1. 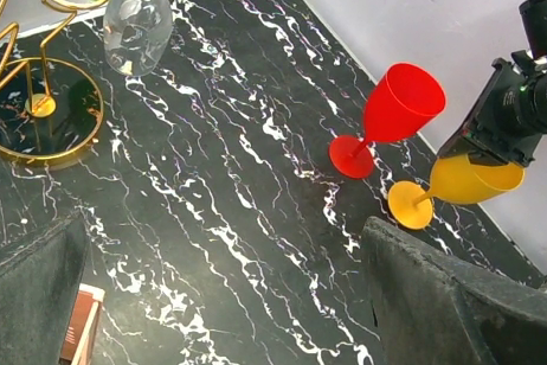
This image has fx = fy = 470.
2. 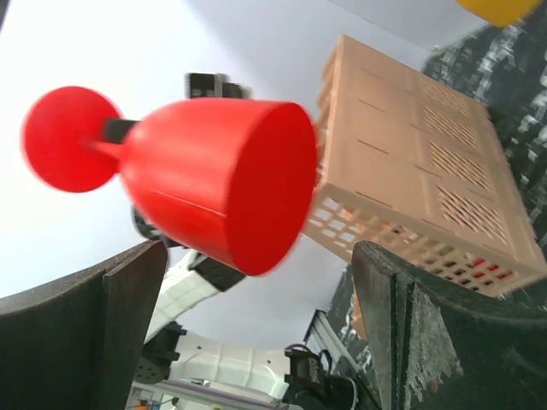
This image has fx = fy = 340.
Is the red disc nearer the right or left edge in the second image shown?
Left.
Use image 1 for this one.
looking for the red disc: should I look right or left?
Right.
